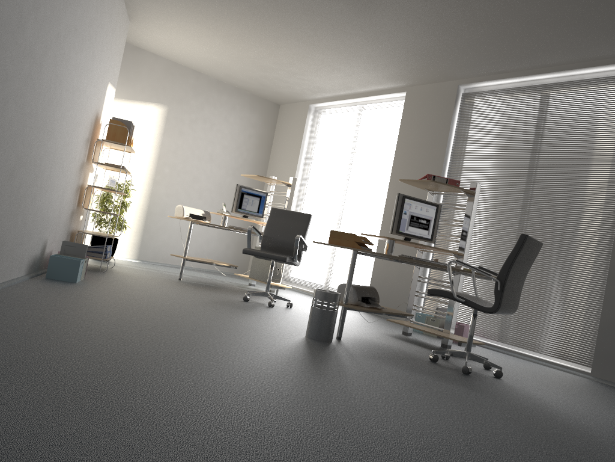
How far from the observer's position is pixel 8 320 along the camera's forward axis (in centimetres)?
274

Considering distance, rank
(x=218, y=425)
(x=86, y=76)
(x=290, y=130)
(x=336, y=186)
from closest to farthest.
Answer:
(x=218, y=425) < (x=86, y=76) < (x=336, y=186) < (x=290, y=130)

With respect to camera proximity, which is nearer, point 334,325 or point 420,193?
point 334,325

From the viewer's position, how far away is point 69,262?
177 inches

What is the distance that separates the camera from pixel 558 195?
5316 mm

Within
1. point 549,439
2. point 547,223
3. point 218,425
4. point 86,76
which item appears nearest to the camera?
point 218,425

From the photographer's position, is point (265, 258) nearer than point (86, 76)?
No

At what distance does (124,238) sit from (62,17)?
4.25 meters

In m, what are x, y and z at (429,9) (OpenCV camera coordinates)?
(1.10, -2.00, 4.83)

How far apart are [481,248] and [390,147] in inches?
79.1

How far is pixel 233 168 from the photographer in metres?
8.69

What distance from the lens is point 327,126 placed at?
8.40 m

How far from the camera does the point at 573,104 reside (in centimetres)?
535

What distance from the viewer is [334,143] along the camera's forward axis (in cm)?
820

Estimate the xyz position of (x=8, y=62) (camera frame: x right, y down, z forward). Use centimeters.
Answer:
(-168, -94, 298)

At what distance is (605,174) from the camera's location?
501cm

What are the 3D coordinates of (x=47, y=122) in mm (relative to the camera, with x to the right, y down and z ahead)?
(-1937, -807, 3963)

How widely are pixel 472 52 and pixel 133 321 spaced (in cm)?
432

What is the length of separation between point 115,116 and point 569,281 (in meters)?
6.02

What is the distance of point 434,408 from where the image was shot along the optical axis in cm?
265

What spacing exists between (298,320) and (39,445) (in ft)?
11.5

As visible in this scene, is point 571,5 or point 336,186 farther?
point 336,186

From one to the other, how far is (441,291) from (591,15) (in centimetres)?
263
